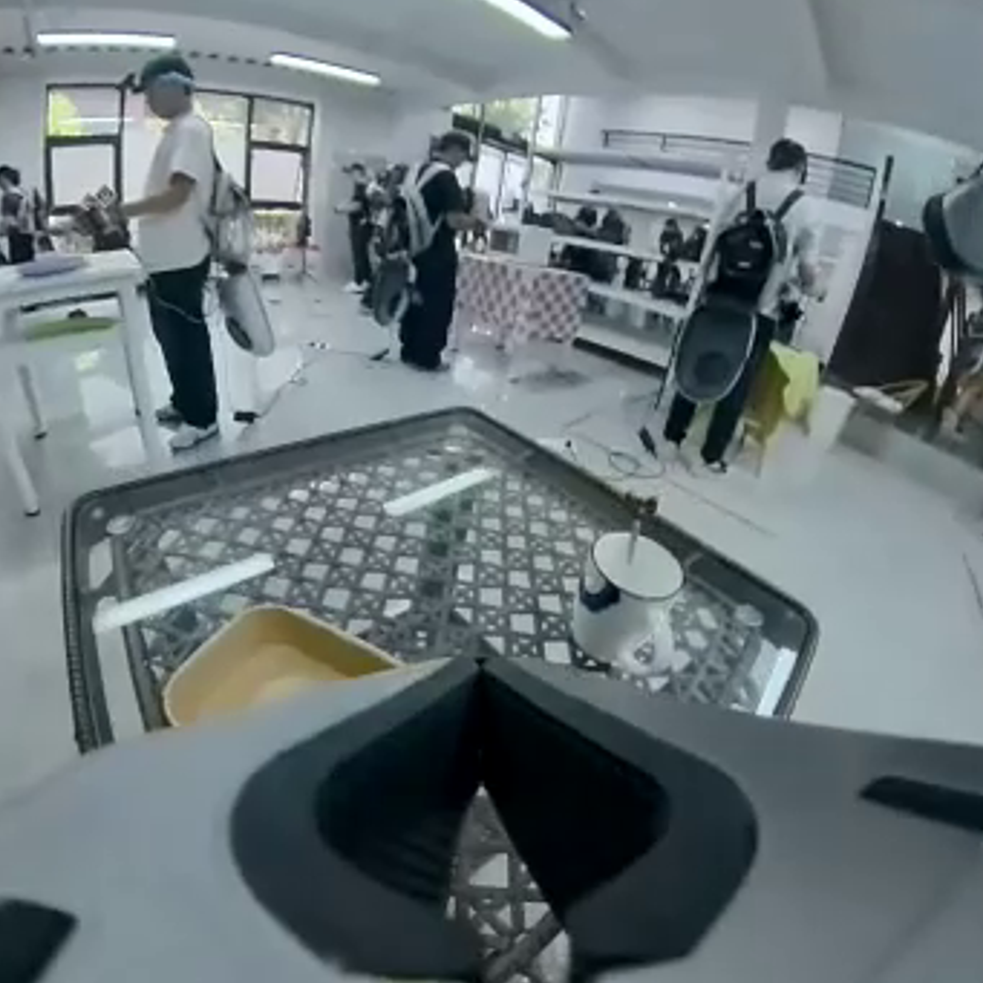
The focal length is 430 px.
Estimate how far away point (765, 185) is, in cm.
151.3
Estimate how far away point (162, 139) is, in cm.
118.9
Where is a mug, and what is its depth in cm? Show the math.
Position in the image: (629, 586)
Edges: (580, 594), (668, 611)
Apparent size = sqrt((668 - 580)**2 + (611 - 594)**2) = 90 px
Real size ~ 6.7 cm
Distance = focal length * real size / apparent size = 430 * 6.7 / 90 = 32.0 cm
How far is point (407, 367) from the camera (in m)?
2.974
